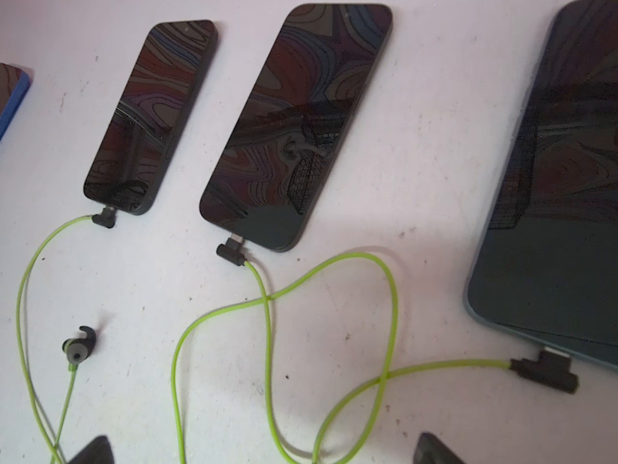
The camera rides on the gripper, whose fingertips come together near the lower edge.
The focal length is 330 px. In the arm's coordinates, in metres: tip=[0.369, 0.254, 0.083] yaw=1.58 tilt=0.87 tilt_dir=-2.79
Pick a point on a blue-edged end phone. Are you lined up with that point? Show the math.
Blue-edged end phone: at (5, 88)
Where the gripper would land if lowered straight down: (319, 430)
Gap right in the image ≈ -0.322 m
Gap up in the image ≈ 0.296 m
Image right, in the arm's axes = (cos(yaw), sin(yaw)) = (cos(1.58), sin(1.58)) = (-0.009, 1.000)
Image up, in the arm's axes = (-sin(yaw), cos(yaw)) = (-1.000, -0.009)
Move = gap right * image right + gap up * image up = -0.322 * (-0.009, 1.000) + 0.296 * (-1.000, -0.009) = (-0.293, -0.325) m
New position = tip + move = (0.369, 0.254) + (-0.293, -0.325) = (0.076, -0.071) m
Distance to move = sqrt((-0.293)^2 + (-0.325)^2) = 0.438 m
Lined up (within 0.02 m)? 0.438 >= 0.02, so no
